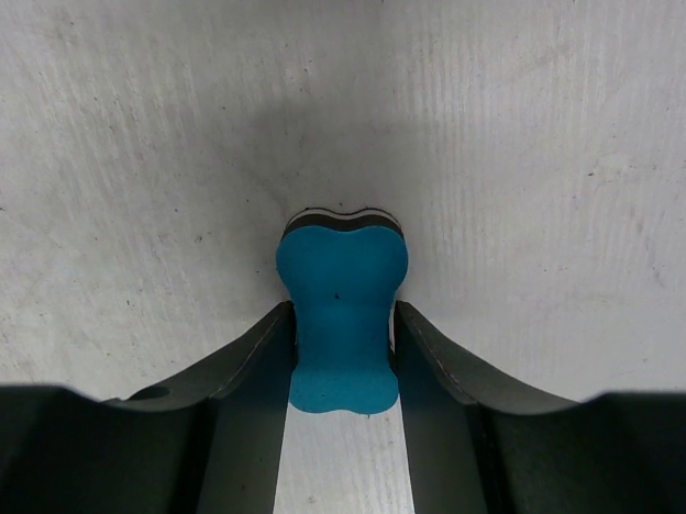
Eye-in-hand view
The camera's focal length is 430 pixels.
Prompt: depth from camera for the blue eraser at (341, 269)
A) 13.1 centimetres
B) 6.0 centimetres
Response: A

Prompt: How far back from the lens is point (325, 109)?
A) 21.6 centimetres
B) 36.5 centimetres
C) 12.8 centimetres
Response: C

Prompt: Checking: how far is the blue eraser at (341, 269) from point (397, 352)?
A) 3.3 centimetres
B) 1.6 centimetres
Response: A

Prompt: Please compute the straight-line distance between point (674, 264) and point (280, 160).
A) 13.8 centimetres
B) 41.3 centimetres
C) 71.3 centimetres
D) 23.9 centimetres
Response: A

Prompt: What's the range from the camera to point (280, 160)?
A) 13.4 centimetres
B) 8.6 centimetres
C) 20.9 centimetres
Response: A

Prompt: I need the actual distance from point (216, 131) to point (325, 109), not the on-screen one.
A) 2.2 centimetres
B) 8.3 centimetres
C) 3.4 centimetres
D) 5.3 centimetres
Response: C

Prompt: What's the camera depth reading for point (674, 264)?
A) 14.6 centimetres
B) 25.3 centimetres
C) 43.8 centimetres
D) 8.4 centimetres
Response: A

